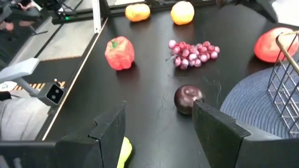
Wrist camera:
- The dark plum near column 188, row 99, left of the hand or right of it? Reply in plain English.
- Right, judging by the image.
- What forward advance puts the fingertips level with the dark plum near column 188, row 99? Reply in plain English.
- Roughly 6.2in.
